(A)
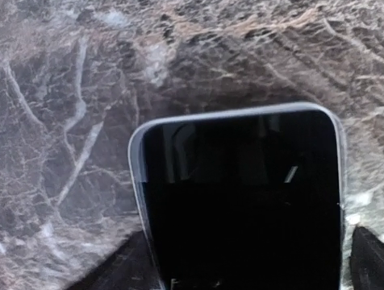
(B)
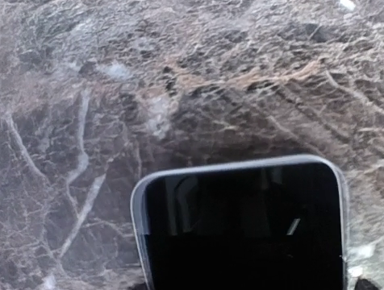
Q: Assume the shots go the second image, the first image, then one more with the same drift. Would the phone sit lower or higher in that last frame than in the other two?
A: Higher.
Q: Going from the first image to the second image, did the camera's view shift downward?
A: No.
